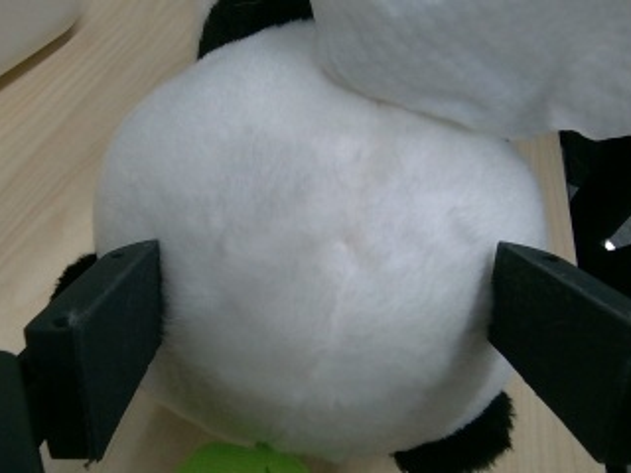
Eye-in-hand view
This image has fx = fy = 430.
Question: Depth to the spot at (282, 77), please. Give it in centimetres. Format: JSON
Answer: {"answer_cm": 9.9}

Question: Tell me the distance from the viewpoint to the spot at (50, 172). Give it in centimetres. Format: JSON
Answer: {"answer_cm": 20.1}

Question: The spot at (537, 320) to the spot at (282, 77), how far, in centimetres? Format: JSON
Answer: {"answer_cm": 7.3}

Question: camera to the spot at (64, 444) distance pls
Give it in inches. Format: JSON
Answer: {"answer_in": 2.4}

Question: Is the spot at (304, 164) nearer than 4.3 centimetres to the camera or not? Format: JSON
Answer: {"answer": false}

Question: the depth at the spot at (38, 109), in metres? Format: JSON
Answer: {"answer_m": 0.220}

